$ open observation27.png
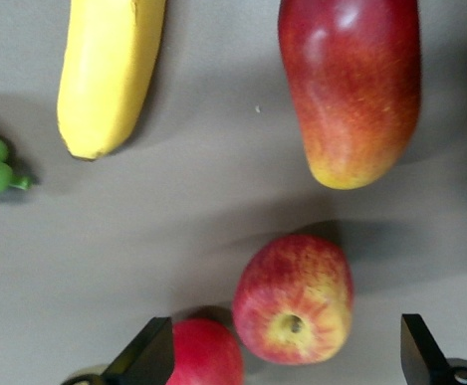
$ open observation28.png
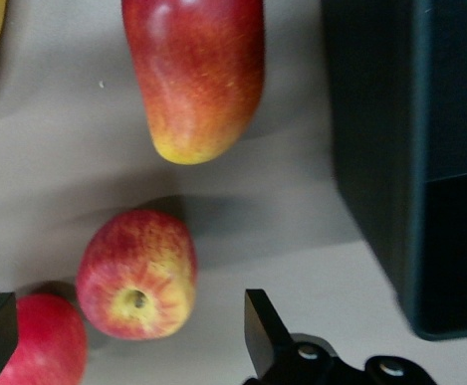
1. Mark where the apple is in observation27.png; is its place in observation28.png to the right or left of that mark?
left
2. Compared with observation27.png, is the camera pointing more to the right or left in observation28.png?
right
